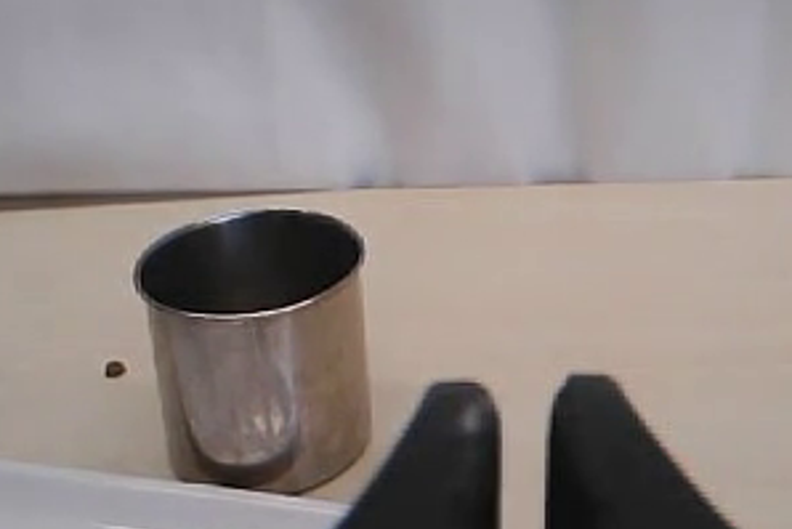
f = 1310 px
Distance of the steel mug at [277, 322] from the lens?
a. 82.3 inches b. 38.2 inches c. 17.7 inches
c.
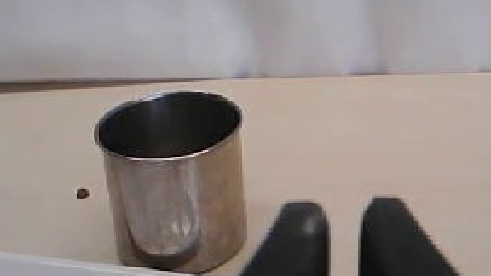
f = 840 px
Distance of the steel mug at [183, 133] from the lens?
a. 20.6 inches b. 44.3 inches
a.
